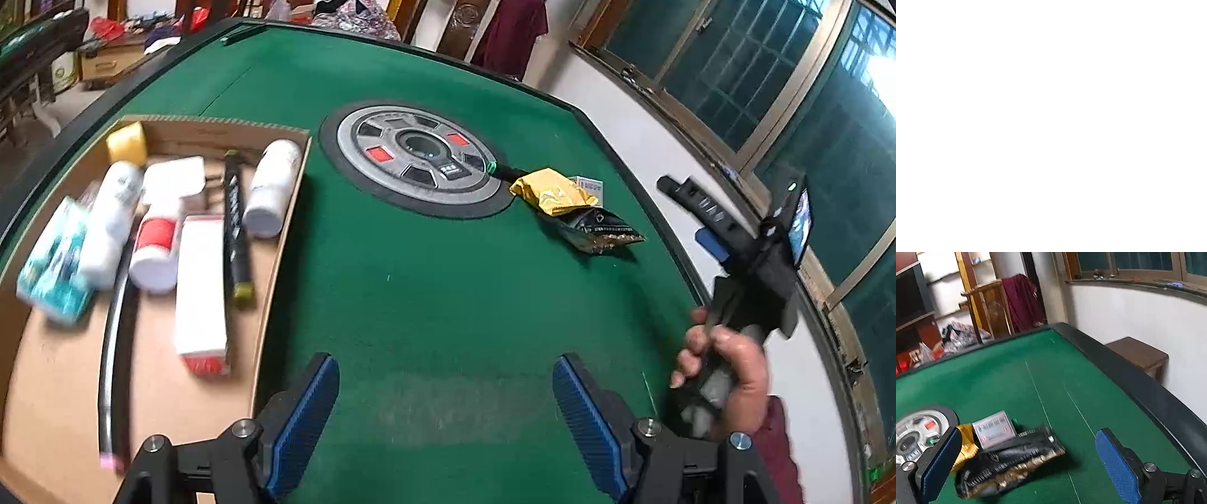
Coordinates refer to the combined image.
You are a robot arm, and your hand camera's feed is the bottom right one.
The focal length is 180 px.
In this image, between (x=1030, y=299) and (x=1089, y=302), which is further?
(x=1089, y=302)

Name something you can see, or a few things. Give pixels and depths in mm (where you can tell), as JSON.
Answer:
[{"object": "small white card box", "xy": [994, 430], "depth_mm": 218}, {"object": "wooden stool", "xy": [1137, 355], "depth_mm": 981}, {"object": "yellow packet", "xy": [966, 440]}, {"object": "black snack packet", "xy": [1010, 463], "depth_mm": 181}]

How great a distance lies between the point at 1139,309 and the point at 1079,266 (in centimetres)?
103.1

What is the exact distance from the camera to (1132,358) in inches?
37.83

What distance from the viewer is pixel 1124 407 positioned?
0.892ft

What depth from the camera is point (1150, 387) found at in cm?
28.8

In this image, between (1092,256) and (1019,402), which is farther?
(1092,256)

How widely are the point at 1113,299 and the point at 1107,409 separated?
1290 millimetres

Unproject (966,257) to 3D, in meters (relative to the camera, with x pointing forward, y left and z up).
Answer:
(1.588, 0.937, 1.415)

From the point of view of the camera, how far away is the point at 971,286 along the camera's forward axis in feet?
5.820

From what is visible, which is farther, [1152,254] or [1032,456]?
[1152,254]

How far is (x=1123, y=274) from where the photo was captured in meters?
1.187

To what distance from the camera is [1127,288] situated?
3.562ft

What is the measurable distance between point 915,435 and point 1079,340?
0.478 m

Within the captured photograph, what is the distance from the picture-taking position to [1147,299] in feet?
3.117

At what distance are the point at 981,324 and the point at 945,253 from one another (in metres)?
1.094

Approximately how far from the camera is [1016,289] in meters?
1.079

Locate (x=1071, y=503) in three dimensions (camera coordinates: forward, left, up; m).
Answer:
(0.159, -0.026, -0.134)
